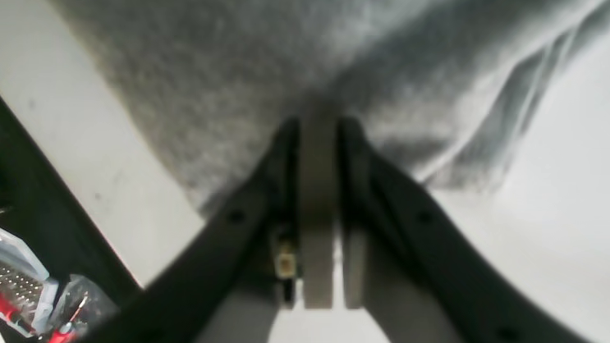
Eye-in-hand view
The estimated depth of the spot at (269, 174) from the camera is 0.097 m.
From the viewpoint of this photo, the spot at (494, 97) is 0.121 m away.
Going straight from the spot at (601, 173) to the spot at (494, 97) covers 0.034 m.
